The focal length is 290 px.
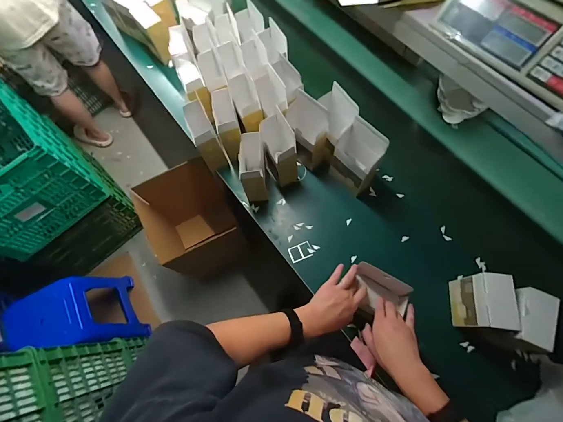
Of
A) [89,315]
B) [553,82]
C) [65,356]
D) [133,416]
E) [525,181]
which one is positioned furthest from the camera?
[89,315]

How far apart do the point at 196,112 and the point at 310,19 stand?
0.82 m

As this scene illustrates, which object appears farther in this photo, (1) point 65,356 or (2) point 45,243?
(2) point 45,243

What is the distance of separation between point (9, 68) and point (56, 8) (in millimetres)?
417

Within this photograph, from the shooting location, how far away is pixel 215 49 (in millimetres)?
903

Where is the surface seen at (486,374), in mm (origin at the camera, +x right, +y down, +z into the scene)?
(516, 413, 734)

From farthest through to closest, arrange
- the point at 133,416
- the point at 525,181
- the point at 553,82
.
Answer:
the point at 525,181
the point at 553,82
the point at 133,416

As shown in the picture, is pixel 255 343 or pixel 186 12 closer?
pixel 255 343

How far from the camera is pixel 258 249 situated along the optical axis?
1.52 m

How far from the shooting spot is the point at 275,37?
0.92 metres

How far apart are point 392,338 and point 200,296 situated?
1.13 meters

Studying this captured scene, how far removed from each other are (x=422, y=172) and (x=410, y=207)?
11.6 cm

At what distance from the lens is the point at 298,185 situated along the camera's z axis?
0.95 m

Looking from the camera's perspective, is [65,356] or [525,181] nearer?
[65,356]

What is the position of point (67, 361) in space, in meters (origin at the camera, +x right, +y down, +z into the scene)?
(-0.609, 0.428, 0.831)

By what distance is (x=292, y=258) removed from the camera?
33.91 inches

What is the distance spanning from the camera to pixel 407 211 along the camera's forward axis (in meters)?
0.90

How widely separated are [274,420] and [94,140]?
2055 mm

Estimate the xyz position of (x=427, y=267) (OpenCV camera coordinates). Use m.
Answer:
(0.427, 0.166, 0.855)

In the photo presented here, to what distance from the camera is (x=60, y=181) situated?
1.12 metres

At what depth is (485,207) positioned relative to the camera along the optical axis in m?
0.92

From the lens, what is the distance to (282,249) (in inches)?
34.45

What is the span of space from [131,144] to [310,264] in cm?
161.6
